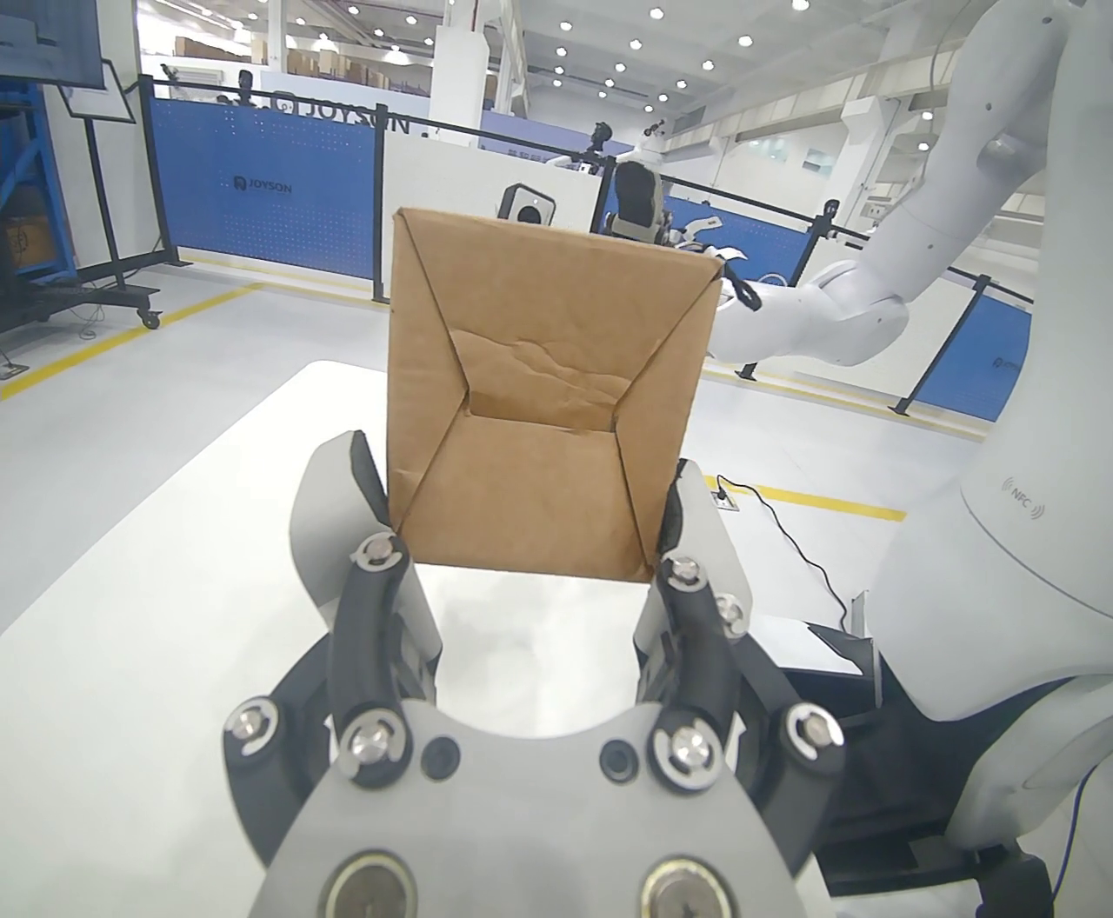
How broad is the carton? Answer: About 7.7 centimetres.
